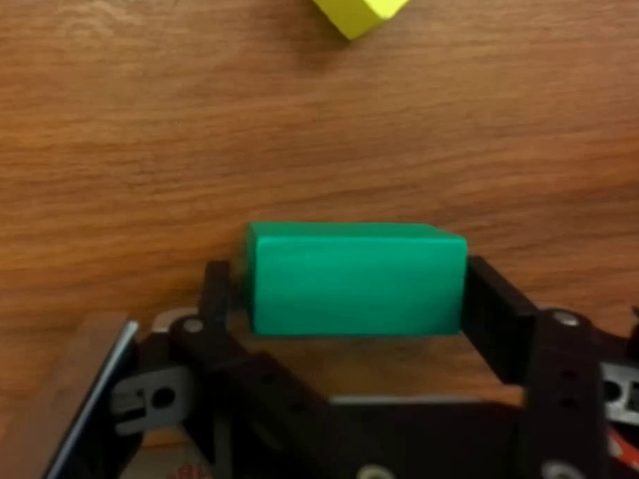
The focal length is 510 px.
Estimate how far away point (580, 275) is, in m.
0.18
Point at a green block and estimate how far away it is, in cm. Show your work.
Position in the image: (359, 284)
Edges: (247, 279), (464, 279)
Span in pixels = 464 - 247 = 217 px
Actual span ≈ 6.0 cm
Depth = focal length * actual span / span in pixels = 510 * 6.0 / 217 = 14.1 cm
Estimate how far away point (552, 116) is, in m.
0.17
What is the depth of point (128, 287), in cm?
16.6
